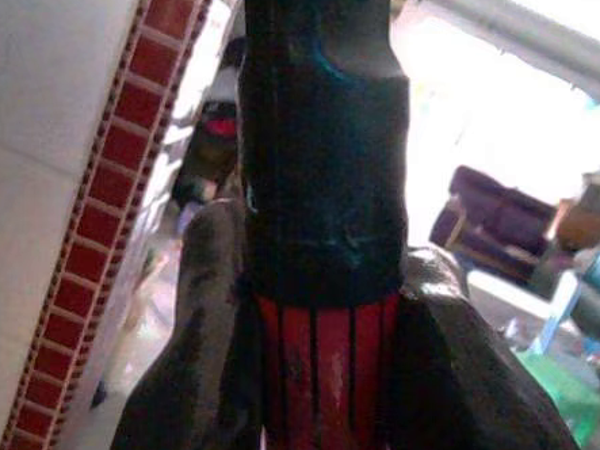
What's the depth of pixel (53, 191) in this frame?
0.608 m
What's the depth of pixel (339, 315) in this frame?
0.072 m
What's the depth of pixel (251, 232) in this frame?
0.073 m
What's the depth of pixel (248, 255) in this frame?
0.075 m
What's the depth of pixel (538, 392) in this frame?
0.065 m
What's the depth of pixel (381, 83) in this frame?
0.065 m
